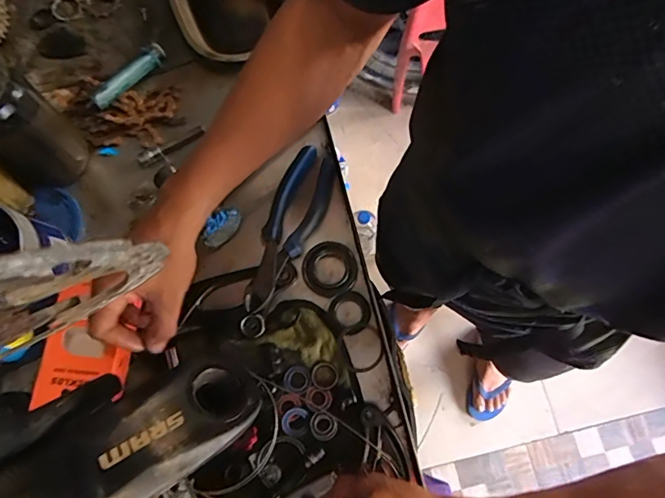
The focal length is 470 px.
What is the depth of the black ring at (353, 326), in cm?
52.3
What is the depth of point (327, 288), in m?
0.525
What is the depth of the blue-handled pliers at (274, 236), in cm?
53.5
